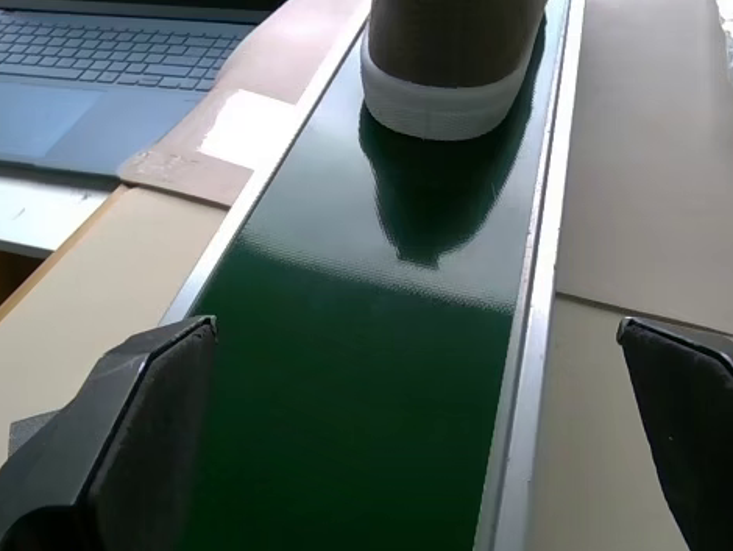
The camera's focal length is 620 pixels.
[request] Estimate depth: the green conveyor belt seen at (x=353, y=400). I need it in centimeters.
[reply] It's about 15.1 centimeters away.
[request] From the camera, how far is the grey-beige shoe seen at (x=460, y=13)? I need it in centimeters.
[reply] Somewhere near 19.9 centimeters.
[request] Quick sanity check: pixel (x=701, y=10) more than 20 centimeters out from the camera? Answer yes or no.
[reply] yes
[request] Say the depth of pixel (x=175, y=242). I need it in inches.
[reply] Close to 10.6 inches.
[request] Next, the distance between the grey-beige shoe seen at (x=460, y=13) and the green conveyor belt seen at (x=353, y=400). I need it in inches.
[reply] ~5.0 inches
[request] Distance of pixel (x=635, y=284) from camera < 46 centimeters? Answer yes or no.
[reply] yes
